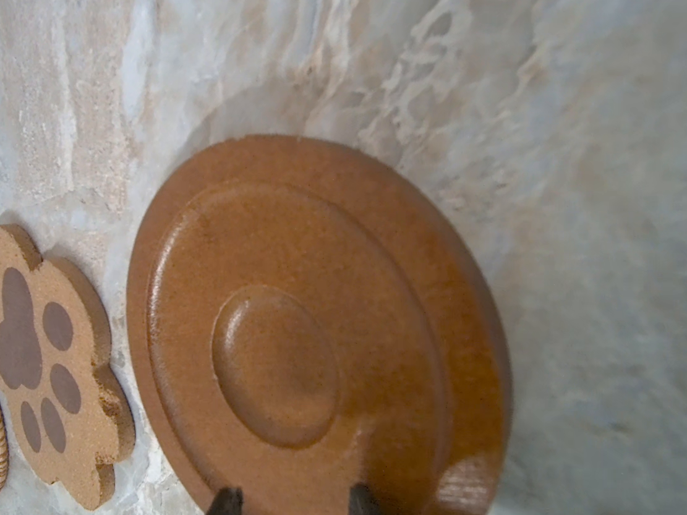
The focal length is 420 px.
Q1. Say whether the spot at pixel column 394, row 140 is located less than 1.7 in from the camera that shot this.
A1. No

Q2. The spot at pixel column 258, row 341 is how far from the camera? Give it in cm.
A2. 10.5 cm or so.

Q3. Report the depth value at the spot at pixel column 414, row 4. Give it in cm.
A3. 8.6 cm or so.

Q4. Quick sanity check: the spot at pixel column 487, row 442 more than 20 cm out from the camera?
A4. No

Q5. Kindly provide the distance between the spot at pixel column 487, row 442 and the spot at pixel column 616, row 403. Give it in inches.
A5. My estimate is 0.9 in.

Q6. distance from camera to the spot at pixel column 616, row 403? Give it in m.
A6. The camera is 0.081 m from the spot at pixel column 616, row 403.

